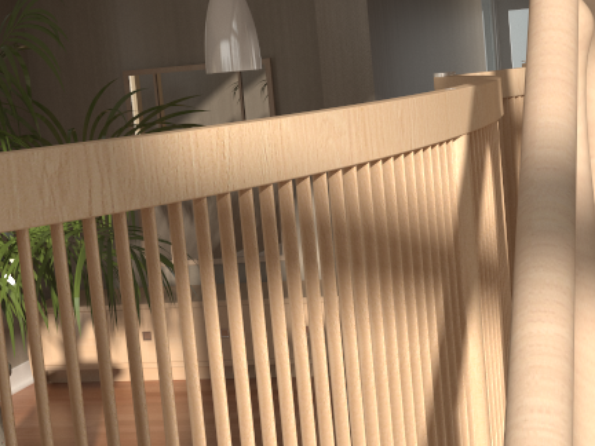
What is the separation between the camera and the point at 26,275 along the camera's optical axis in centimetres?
82

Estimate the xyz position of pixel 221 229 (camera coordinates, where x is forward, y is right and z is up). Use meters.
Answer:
(0.95, -0.06, 0.00)

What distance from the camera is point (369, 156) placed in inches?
42.7

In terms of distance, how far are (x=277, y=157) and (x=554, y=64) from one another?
0.75ft

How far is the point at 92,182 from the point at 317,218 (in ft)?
0.87

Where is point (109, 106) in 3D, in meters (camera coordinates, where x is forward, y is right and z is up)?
(7.27, -1.10, 0.69)

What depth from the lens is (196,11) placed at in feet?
23.0

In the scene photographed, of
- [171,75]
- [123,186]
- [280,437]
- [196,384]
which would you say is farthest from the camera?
[171,75]

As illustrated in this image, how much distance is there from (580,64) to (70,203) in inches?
19.2

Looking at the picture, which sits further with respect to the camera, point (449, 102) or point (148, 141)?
point (449, 102)

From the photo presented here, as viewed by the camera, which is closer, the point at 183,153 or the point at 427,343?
the point at 183,153

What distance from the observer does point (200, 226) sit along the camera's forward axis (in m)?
0.93

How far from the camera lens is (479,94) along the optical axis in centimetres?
140

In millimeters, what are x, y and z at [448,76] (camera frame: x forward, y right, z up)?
(2037, 254, 247)

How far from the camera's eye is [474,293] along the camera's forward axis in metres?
1.35

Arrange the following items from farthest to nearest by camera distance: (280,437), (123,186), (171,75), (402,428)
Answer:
(171,75) > (280,437) > (402,428) > (123,186)

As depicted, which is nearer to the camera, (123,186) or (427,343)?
(123,186)

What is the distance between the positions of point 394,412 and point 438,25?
646cm

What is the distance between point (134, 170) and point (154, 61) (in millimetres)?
6388

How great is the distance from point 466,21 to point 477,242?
7.30 m

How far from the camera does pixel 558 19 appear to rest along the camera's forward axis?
932 millimetres

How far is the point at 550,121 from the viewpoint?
0.86 meters

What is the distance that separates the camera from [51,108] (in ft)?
24.2
